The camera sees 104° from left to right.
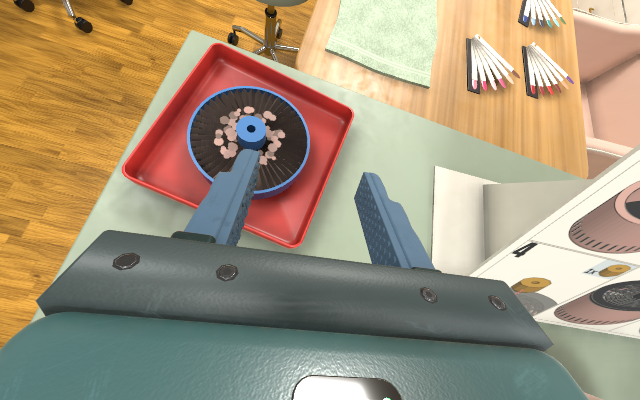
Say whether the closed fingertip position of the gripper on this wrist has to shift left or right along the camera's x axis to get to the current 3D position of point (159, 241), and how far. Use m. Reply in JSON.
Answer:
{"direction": "left", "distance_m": 0.032}

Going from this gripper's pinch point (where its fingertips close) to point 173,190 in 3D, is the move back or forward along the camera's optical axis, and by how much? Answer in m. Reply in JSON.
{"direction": "forward", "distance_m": 0.134}

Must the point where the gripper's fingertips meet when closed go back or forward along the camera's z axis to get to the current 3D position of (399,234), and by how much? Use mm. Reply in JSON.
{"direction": "back", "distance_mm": 46}

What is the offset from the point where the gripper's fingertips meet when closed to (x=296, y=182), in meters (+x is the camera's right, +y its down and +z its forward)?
(-0.024, -0.008, 0.169)

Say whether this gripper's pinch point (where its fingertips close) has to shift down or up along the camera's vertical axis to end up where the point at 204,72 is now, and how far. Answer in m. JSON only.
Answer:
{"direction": "up", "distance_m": 0.148}

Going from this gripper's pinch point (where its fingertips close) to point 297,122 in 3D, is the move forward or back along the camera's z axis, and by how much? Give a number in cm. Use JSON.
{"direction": "forward", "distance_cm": 16.2}

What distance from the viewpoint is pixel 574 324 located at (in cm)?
34.8

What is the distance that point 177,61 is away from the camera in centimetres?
33.2

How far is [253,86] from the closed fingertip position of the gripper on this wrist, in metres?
0.218

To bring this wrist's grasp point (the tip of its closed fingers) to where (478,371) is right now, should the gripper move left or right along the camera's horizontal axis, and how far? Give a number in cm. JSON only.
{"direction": "right", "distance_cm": 3.8}

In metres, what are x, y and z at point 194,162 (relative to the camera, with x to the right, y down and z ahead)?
(-0.135, -0.040, 0.273)

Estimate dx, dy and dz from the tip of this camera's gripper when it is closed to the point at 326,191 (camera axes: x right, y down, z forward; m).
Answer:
(0.014, 0.003, 0.179)

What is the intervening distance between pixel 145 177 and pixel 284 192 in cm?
15.5

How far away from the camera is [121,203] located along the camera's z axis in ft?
0.901

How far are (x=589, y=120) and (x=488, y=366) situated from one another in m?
1.499

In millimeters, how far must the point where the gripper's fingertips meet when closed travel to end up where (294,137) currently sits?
176

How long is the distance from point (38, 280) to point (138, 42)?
1060 mm

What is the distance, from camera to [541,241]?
0.749 ft

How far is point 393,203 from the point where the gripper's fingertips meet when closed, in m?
0.052

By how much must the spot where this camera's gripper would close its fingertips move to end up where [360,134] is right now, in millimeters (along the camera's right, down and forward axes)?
(64, -80, 214)
